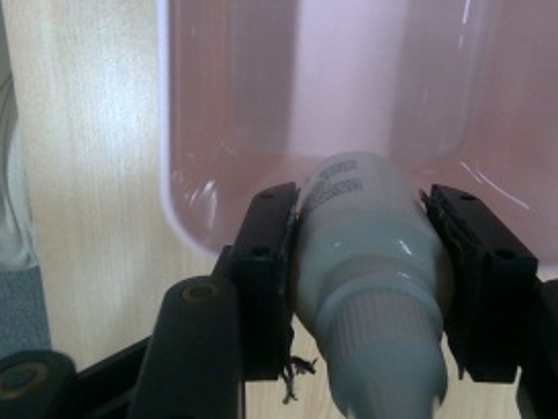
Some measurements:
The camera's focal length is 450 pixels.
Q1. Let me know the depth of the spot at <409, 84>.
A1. About 243 millimetres

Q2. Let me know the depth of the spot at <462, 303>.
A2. About 78 millimetres

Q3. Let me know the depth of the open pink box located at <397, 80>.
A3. About 242 millimetres

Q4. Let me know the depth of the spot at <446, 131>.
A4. About 253 millimetres

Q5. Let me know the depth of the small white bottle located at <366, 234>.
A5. About 79 millimetres

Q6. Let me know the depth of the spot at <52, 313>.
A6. About 296 millimetres

